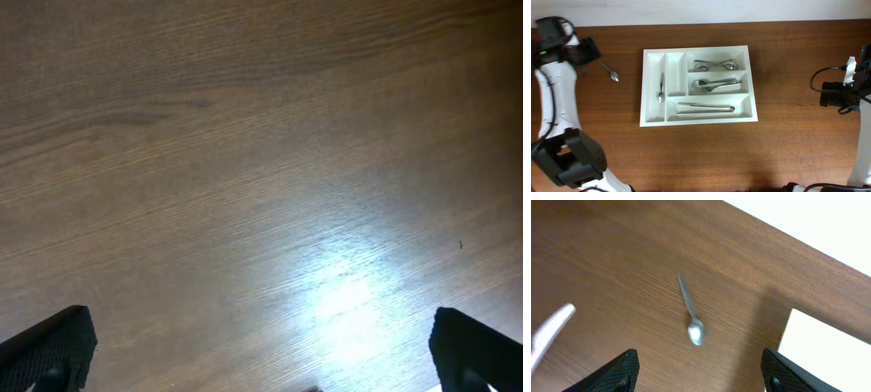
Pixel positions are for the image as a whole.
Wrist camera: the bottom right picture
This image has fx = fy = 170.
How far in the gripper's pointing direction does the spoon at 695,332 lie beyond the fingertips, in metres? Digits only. 0.163
